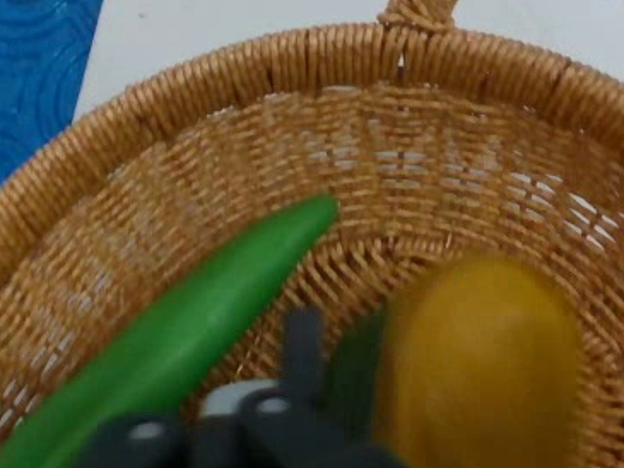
Let me know whether pixel (x=29, y=198) is farther from the camera than 20 inches. Write 1 for yes and 0 for no. 0
Let me know whether pixel (x=443, y=33) is farther from the camera than 24 inches. Write 1 for yes and 0 for no. 0
Let me know whether pixel (x=539, y=36) is farther from the camera than 30 inches. Write 1 for yes and 0 for no. 0
Let me know whether pixel (x=602, y=277) is farther from the camera than 8 inches. Write 1 for yes and 0 for no. 1
